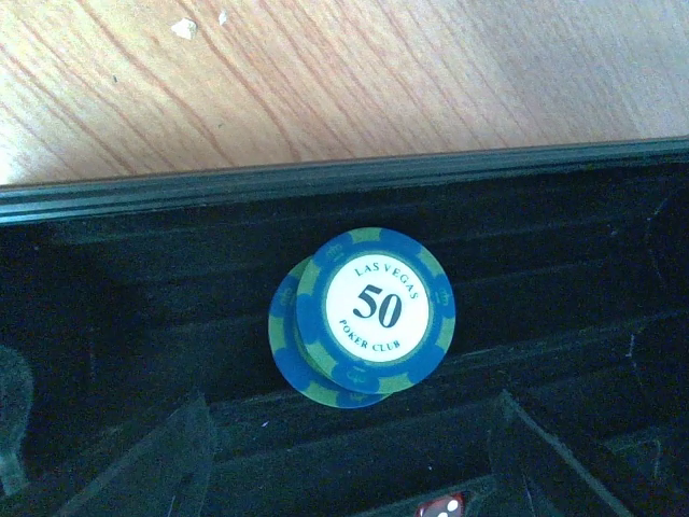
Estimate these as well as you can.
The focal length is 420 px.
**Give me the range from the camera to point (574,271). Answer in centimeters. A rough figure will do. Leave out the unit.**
14

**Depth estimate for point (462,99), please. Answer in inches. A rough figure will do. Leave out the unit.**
5

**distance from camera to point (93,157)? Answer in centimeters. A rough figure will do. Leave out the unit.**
10

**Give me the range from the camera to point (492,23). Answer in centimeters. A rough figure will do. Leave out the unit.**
12

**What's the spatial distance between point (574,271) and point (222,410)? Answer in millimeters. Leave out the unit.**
115

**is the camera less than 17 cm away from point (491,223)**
Yes.

